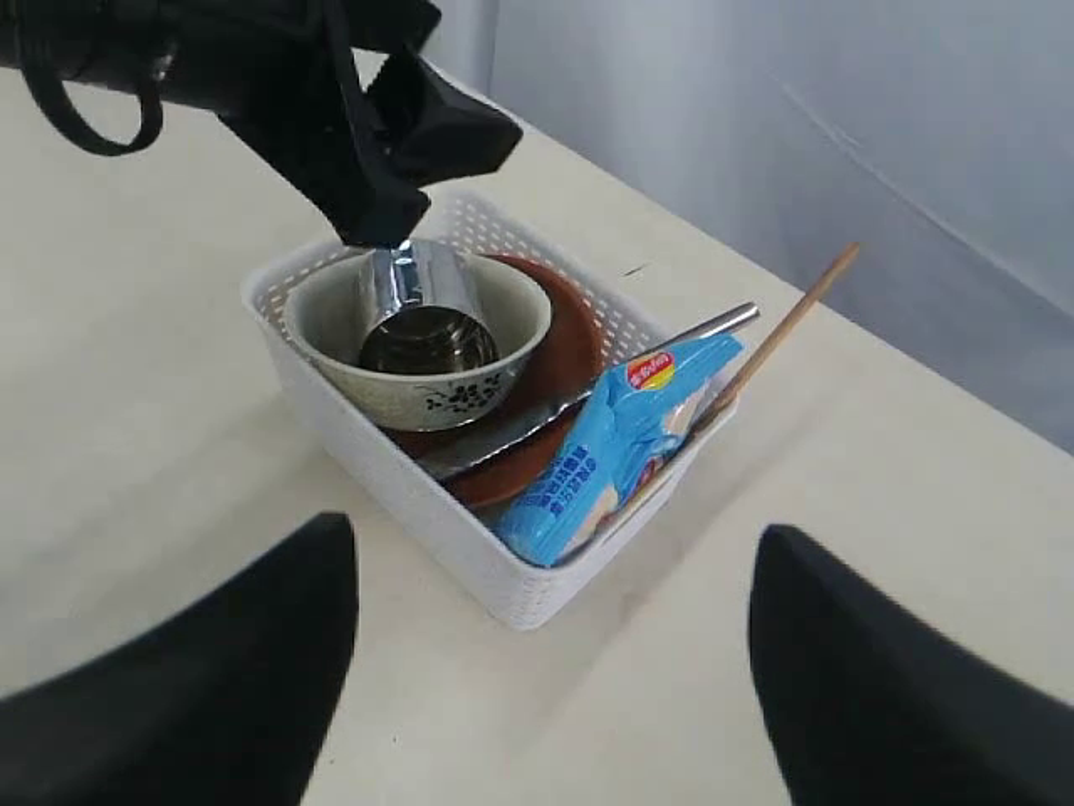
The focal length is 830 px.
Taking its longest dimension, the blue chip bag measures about 11 centimeters.
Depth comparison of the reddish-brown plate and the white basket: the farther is the reddish-brown plate.
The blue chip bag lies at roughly 33 centimeters from the camera.
